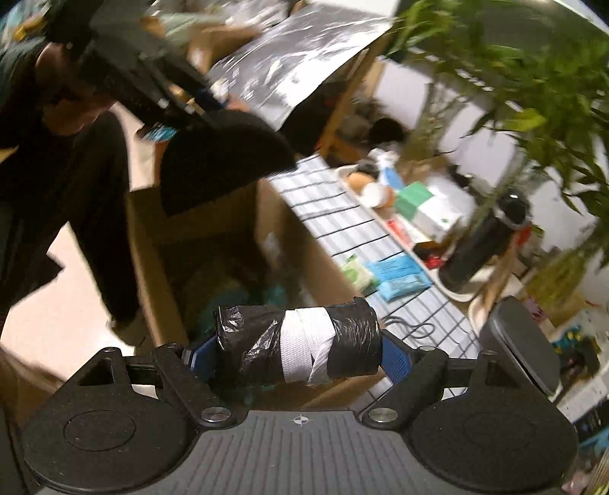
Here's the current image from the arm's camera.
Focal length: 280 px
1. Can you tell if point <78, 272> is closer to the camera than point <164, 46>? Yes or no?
No.
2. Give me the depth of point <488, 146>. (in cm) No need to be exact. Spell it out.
Ninety-one centimetres.
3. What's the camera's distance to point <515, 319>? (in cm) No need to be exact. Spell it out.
Forty-two centimetres.
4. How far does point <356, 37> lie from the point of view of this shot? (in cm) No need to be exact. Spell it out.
Sixty-four centimetres.
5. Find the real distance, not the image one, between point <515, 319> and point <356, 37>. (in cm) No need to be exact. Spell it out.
Eighty-five centimetres.
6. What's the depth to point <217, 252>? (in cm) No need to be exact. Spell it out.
Thirty-seven centimetres.
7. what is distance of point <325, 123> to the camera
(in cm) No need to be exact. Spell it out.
Eighty-six centimetres.
